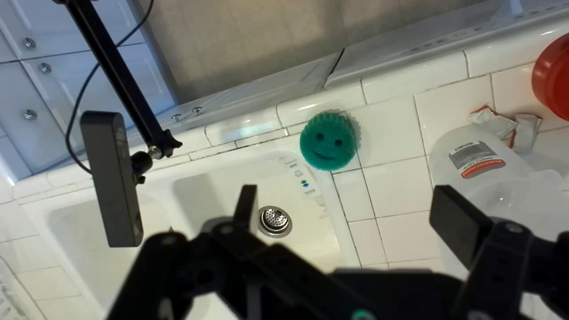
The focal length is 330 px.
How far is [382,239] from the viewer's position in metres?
0.659

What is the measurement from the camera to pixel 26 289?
102.7 centimetres

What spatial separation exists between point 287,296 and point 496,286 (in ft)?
0.171

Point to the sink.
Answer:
(199,178)

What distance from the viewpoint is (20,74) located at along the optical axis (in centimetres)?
90.5

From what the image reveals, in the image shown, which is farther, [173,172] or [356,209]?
[173,172]

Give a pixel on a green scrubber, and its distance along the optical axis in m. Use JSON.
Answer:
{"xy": [329, 141], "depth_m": 0.555}

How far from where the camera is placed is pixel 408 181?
0.593 m

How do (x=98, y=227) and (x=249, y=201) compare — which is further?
(x=98, y=227)

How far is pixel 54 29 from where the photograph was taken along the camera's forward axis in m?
1.021

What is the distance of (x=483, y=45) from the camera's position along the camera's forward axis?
1.606 ft

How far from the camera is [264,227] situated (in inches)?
38.99

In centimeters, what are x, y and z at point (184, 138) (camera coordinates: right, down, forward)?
(-20.8, -4.6, 66.9)

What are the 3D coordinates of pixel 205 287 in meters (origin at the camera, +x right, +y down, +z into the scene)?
(-0.028, 0.045, 0.115)

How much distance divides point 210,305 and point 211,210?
267 millimetres

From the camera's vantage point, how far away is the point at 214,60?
5.072ft

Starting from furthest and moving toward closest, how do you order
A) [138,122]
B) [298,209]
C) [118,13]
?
1. [118,13]
2. [298,209]
3. [138,122]

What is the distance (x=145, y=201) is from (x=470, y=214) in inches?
39.33

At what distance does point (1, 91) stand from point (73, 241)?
44.5 centimetres
